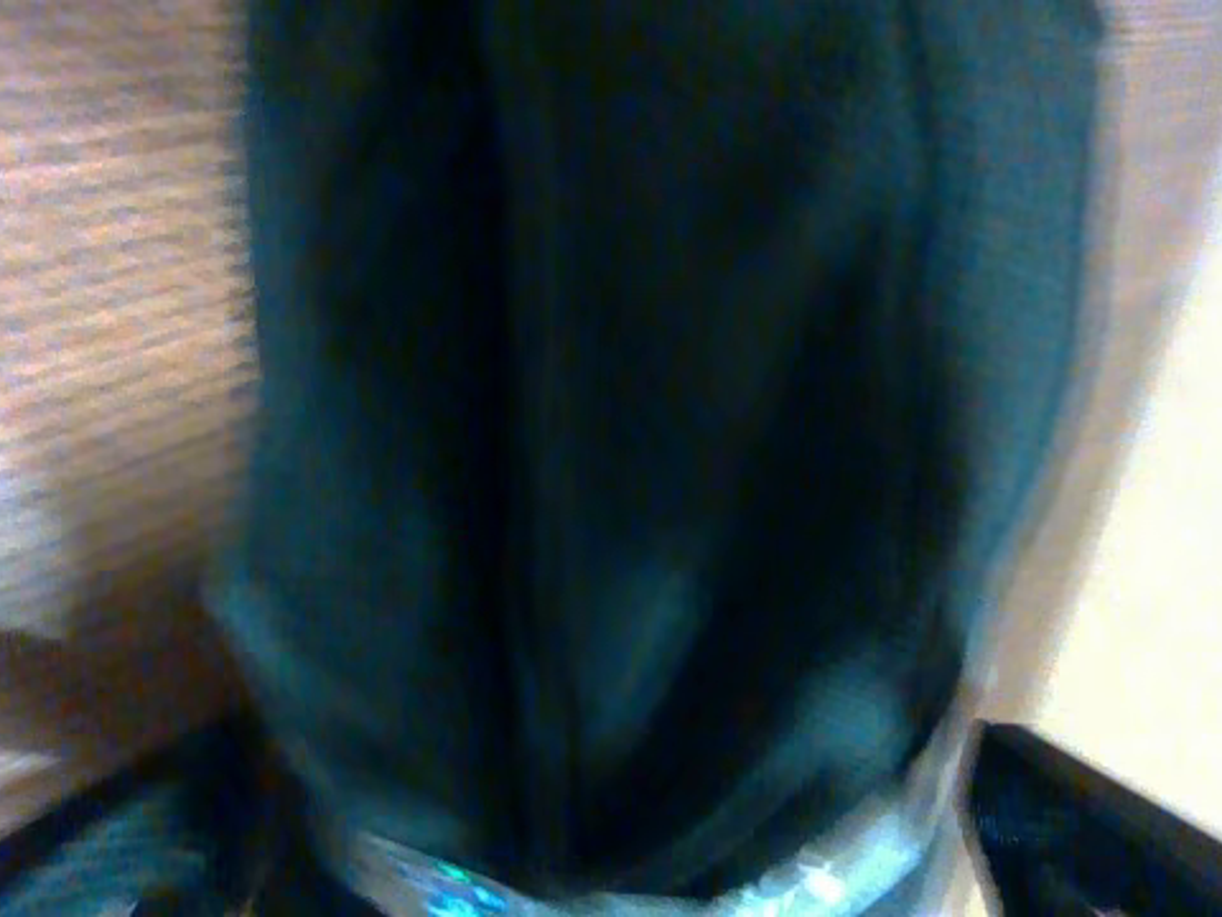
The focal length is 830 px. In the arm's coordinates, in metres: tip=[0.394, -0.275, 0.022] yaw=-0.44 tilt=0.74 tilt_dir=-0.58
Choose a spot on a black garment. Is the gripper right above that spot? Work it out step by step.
Black garment: at (668, 238)
Spot straight below the gripper: (454, 605)
Offset right in the picture ≈ 0.029 m
Offset up in the picture ≈ 0.050 m
Picture right, in the arm's axes = (cos(yaw), sin(yaw)) = (cos(-0.44), sin(-0.44)) = (0.905, -0.426)
Picture up, in the arm's axes = (-sin(yaw), cos(yaw)) = (0.426, 0.905)
Move = offset right * picture right + offset up * picture up = 0.029 * (0.905, -0.426) + 0.050 * (0.426, 0.905) = (0.048, 0.033) m
Target = tip + move = (0.394, -0.275) + (0.048, 0.033) = (0.442, -0.242) m
Length of the move = sqrt(0.048^2 + 0.033^2) = 0.058 m
Lined up (within 0.02 m)? 0.058 >= 0.02, so no
